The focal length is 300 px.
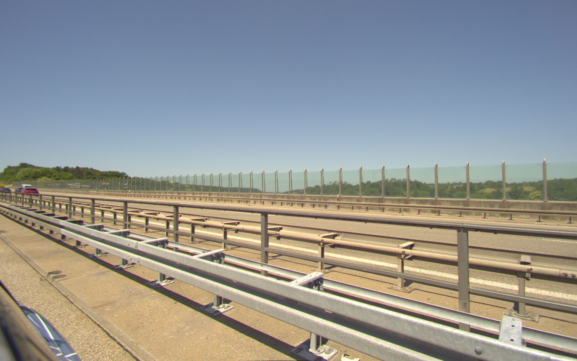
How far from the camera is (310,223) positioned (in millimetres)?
14920

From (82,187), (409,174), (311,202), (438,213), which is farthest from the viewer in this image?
(82,187)

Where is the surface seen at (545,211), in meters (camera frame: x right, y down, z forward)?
(14.58, 1.75, 16.69)

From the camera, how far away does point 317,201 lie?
92.9ft

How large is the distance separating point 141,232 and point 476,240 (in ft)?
35.8

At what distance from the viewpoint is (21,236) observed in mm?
8699

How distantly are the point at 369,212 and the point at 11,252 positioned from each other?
21392 mm

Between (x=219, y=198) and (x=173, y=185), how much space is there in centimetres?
1376

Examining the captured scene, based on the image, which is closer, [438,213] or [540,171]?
[540,171]

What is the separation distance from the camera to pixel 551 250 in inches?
317

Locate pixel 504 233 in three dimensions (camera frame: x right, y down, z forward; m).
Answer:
(8.53, 2.02, 11.61)

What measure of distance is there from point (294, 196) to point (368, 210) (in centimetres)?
808

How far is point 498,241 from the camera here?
9.51 m

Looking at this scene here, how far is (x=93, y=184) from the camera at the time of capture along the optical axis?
71.9 m

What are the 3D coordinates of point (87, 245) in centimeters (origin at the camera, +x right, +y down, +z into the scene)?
(-454, 147, 691)

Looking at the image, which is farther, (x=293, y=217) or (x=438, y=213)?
(x=438, y=213)

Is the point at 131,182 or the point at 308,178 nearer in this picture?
the point at 308,178

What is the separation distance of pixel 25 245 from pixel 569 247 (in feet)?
48.0

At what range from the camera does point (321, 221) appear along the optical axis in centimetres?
1602

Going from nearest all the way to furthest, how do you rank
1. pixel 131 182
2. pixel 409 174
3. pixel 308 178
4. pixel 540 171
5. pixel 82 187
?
pixel 540 171
pixel 409 174
pixel 308 178
pixel 131 182
pixel 82 187

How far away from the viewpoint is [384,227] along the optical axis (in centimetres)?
1340

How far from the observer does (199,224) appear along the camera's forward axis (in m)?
7.21

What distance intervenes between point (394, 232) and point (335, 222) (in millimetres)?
4329
